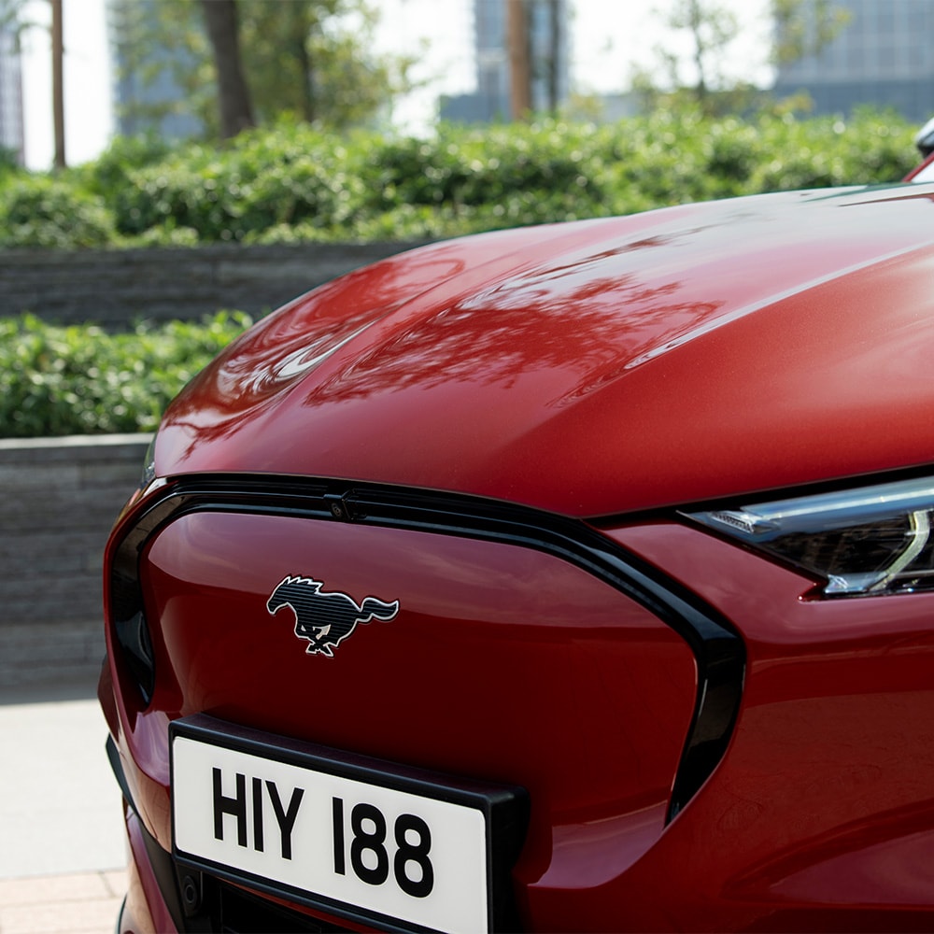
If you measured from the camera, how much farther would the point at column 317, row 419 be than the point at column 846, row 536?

0.30 meters

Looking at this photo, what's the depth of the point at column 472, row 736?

1.74 meters

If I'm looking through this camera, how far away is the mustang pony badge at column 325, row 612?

1.81 meters

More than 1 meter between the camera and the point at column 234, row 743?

Yes

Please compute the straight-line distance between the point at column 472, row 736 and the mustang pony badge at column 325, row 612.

0.19 meters

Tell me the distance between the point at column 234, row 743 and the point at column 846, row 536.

0.65 meters

